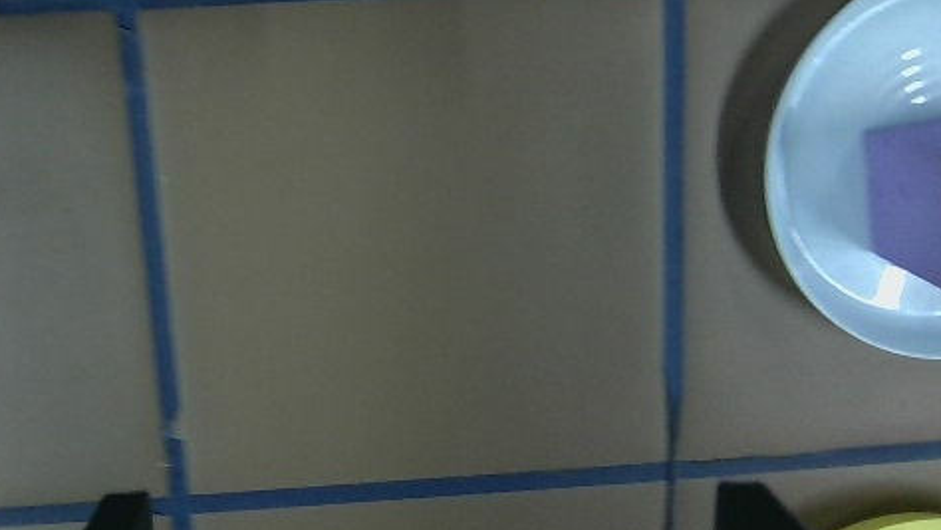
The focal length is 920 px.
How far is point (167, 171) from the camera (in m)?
0.416
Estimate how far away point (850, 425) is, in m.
0.452
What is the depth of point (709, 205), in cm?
42.7
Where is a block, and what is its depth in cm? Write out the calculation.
Location: (932, 163)
Edges: (927, 122), (927, 280)
Span in the image = 280 - 122 = 158 px
Physical span ≈ 7.1 cm
Depth = focal length * physical span / span in the image = 920 * 7.1 / 158 = 41.3 cm
